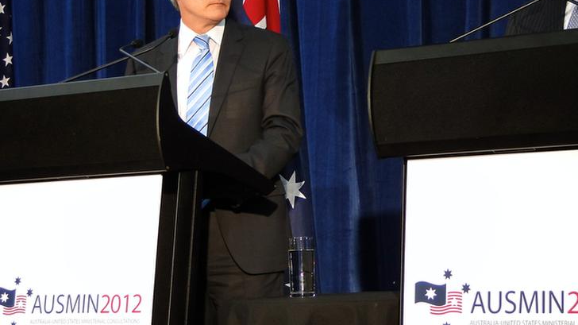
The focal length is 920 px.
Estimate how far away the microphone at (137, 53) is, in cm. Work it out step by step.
Edge pixels: (58, 82), (173, 31)
True span across the view ≈ 36.6 cm
Apparent span = √((173 - 58)² + (82 - 31)²) = 126 px
Depth = focal length × true span / apparent span = 920 × 36.6 / 126 = 267.2 cm
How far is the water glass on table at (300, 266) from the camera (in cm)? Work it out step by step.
Edge pixels: (301, 236), (302, 296)
True span across the view ≈ 16.4 cm
Apparent span = √((302 - 301)² + (296 - 236)²) = 60 px
Depth = focal length × true span / apparent span = 920 × 16.4 / 60 = 251.5 cm
